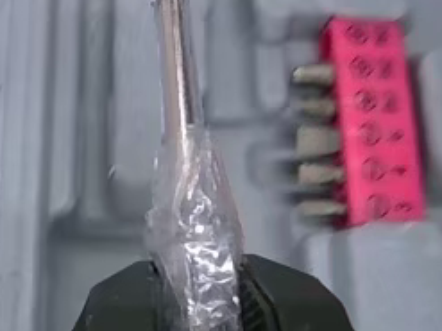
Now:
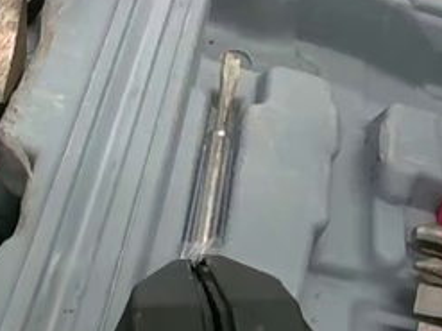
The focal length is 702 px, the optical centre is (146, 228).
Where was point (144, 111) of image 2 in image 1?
[15, 20]
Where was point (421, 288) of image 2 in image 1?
[301, 132]
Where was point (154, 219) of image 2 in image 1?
[47, 131]
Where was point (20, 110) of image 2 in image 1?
out of view
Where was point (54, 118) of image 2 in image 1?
out of view
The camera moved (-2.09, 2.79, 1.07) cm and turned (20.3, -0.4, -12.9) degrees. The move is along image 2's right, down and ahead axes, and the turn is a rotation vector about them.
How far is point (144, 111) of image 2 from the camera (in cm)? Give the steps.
Match in image 1: (15, 20)
Lens distortion: small
Corrected for the turn = (15, 20) rotated by (-20.3, 0.4, 12.9) degrees = (46, 251)
Disparity in y = 251 - 111 = 140 px
Pixels from centre = 251 - 228 = 23 px
Depth = (focal length · move down - pixels from centre · move ahead) / disparity = (702 · 2.79 - 23 · 1.07) / 140 = (1958.58 - 24.61) / 140 = 1933.97 / 140 = 13.8 cm
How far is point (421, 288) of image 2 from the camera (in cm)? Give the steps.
Match in image 1: (301, 132)
Lens distortion: small
Corrected for the turn = (301, 132) rotated by (-20.3, 0.4, 12.9) degrees = (299, 421)
Disparity in y = 421 - 288 = 133 px
Pixels from centre = 421 - 228 = 193 px
Depth = (focal length · move down - pixels from centre · move ahead) / disparity = (702 · 2.79 - 193 · 1.07) / 133 = (1958.58 - 206.51) / 133 = 1752.07 / 133 = 13.2 cm
